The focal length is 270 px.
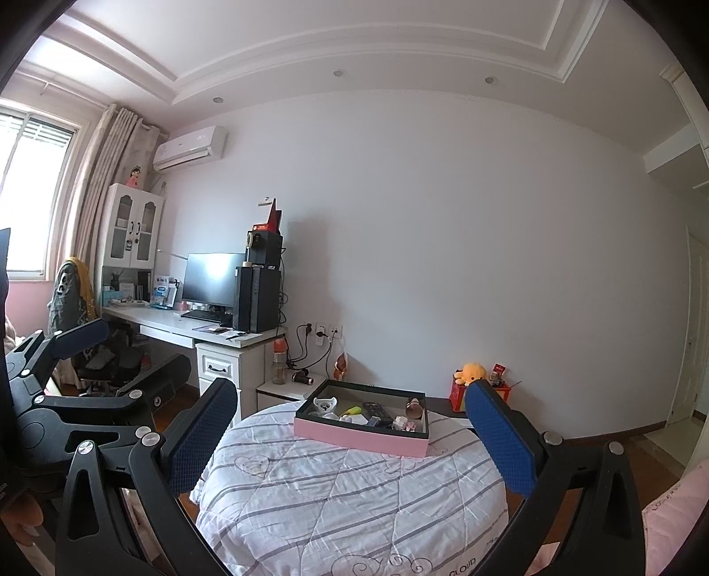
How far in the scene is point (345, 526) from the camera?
281 mm

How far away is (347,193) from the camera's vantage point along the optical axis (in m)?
1.687

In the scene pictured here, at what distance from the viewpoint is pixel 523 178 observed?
4.747ft

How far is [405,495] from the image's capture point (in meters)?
0.354

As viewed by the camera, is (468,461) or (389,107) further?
(389,107)

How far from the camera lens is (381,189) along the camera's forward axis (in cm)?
164.3

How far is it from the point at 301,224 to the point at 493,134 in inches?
60.40

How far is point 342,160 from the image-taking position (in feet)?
5.552

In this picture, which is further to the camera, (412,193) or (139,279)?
(139,279)

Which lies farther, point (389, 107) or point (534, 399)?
point (389, 107)

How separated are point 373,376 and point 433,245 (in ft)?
2.923

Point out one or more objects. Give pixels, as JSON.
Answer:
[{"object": "black remote", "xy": [377, 410]}]

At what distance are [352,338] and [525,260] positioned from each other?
1.220 m

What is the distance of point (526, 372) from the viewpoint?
1.460 metres

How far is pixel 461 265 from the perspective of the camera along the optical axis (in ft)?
5.089

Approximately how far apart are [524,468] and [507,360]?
5.686ft

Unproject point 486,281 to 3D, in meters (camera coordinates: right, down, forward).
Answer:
(0.840, -0.136, 1.521)

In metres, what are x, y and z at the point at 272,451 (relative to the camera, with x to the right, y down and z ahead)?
(-0.145, 0.281, 0.452)
